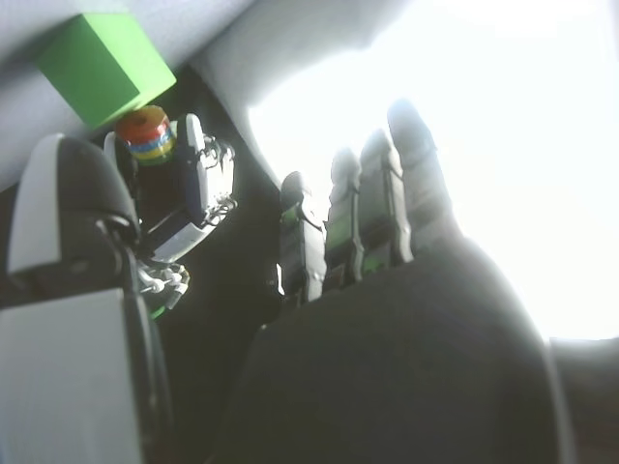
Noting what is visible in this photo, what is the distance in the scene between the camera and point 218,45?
0.511 metres

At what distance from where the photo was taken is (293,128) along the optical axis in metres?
0.560

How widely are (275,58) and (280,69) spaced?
1.6 centimetres

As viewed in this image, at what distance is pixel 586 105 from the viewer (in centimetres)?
37.4

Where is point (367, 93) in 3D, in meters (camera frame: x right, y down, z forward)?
(0.053, -0.227, 0.469)

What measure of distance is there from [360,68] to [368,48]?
0.027 m

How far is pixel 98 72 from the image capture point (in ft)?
0.749

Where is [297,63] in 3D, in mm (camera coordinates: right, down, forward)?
(-51, -278, 481)

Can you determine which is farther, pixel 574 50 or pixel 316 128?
pixel 316 128

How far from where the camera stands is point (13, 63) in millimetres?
220

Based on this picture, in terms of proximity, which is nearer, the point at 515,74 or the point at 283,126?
the point at 515,74

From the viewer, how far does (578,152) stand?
1.321 feet

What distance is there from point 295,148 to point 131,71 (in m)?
0.364

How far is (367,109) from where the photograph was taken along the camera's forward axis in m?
0.483

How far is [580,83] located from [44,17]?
0.505m

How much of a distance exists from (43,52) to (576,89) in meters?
0.525

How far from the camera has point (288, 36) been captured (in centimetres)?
45.9

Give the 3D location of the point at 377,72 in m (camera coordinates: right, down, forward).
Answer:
(0.066, -0.245, 0.448)

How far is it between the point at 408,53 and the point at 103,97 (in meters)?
0.360

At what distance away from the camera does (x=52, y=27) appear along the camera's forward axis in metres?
0.210
